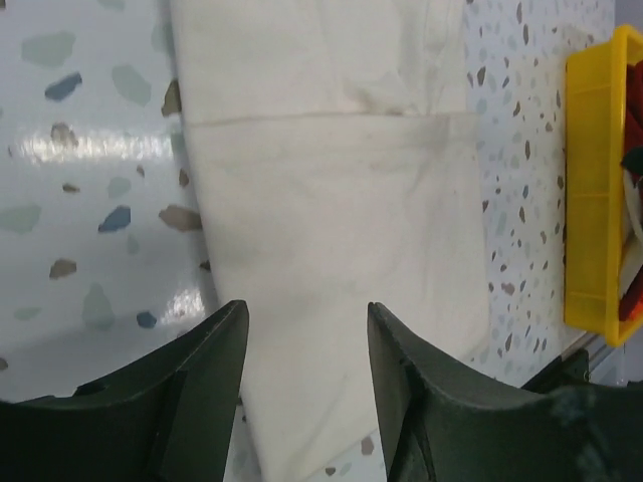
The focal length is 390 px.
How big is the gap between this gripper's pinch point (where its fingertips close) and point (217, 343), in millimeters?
49

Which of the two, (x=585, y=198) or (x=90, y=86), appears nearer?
(x=90, y=86)

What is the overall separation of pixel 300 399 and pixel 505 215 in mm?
284

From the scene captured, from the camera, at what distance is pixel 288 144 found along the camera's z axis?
231 mm

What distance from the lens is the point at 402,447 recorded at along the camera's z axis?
84 mm

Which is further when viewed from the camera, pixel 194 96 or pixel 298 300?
pixel 298 300

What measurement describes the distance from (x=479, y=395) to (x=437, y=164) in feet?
0.926

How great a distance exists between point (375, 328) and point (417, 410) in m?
0.053

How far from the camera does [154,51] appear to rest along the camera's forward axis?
18.1cm

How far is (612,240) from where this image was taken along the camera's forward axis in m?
0.450

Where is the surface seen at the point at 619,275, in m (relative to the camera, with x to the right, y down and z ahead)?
(0.341, 0.037, 0.453)

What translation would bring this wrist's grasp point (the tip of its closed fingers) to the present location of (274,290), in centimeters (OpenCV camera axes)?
(-2.3, 0.3, 8.3)

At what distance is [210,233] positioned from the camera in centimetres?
20.4

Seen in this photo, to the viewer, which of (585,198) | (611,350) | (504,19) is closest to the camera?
(504,19)

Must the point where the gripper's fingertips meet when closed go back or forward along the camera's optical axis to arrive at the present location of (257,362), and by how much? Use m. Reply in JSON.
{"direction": "forward", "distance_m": 0.078}

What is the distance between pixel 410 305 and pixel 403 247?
0.048 metres

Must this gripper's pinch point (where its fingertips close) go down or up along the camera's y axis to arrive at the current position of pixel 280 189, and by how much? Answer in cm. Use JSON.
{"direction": "up", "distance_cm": 5.7}

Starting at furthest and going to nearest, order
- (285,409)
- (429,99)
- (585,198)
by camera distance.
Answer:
(585,198), (429,99), (285,409)

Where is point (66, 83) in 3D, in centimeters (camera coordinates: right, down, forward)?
(-10.9, -6.7, 16.1)

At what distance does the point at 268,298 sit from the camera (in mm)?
229

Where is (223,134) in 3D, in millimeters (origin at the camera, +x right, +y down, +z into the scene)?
(-55, -58, 205)

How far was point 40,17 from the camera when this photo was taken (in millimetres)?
154

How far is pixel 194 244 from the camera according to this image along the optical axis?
0.199 m

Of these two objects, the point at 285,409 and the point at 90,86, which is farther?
the point at 285,409

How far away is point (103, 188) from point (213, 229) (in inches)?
2.13

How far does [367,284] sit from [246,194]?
0.366ft

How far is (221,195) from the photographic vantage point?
20.7 cm
